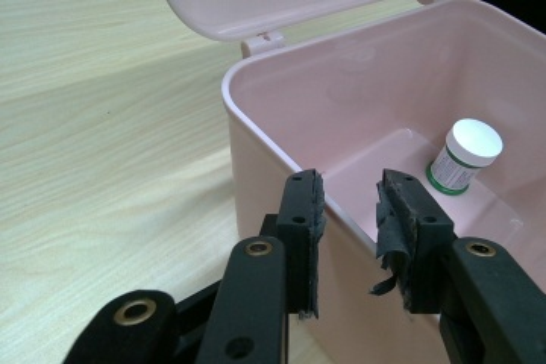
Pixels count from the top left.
The lid seen at x=473, y=141 measures 0.038 m across.
